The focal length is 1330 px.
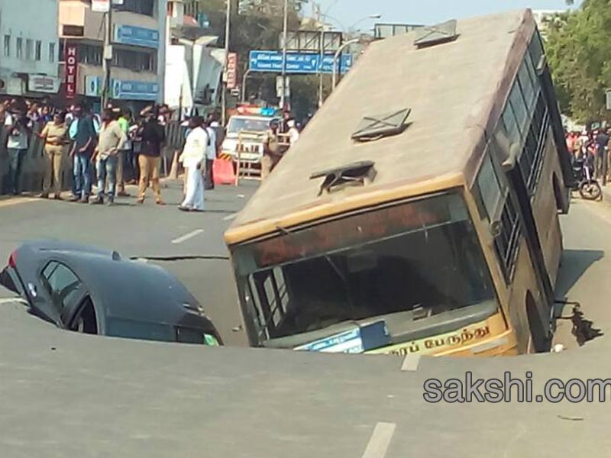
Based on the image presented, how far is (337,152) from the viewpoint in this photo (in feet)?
42.0

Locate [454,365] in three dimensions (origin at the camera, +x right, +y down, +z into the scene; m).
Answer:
(1.14, 1.05, 10.24)

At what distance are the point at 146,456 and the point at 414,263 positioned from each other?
4021 mm

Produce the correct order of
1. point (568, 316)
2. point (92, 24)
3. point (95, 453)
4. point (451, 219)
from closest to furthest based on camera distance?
point (95, 453) → point (451, 219) → point (568, 316) → point (92, 24)

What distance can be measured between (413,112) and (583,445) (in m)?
6.14

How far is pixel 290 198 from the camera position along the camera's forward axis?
37.5 ft

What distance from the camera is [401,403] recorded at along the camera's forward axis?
8840 millimetres

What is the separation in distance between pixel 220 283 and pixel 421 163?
5492mm

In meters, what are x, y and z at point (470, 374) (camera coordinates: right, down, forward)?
(1.23, 1.09, 9.91)

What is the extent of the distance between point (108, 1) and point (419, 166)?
27238 millimetres

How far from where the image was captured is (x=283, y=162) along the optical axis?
44.3ft

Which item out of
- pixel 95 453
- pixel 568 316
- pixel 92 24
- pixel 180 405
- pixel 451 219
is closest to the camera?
pixel 95 453

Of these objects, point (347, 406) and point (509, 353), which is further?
point (509, 353)

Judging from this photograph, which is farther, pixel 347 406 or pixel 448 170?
pixel 448 170

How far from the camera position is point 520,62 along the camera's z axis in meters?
15.5

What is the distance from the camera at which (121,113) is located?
30.0 meters

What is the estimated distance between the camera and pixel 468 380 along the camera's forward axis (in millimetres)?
9688

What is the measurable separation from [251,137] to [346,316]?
32620 millimetres

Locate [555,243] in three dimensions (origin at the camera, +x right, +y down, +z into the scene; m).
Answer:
(3.23, 0.19, 17.17)

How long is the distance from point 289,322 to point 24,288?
9.39 feet

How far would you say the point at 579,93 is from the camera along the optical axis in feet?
207

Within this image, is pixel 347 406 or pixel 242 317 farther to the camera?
pixel 242 317

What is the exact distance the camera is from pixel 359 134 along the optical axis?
1289 cm
